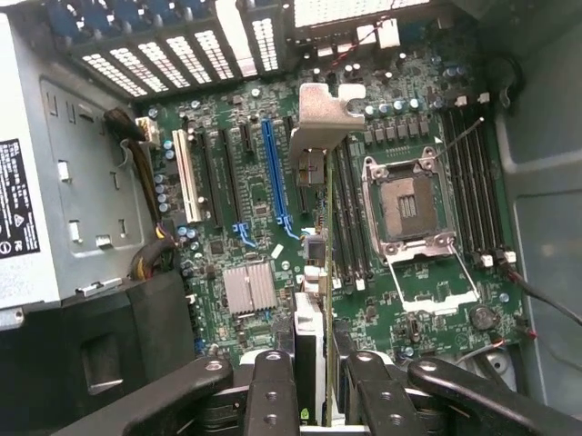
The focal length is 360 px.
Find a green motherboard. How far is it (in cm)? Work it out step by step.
Pixel: (419, 84)
Edges: (178, 235), (502, 179)
Apparent size = sqrt((502 - 178)**2 + (235 - 179)**2) = 329 px
Real size ~ 30.4 cm
Depth = focal length * real size / apparent size = 360 * 30.4 / 329 = 33.3 cm
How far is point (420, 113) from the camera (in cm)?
33.1
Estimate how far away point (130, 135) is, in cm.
28.5
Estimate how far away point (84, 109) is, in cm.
25.7
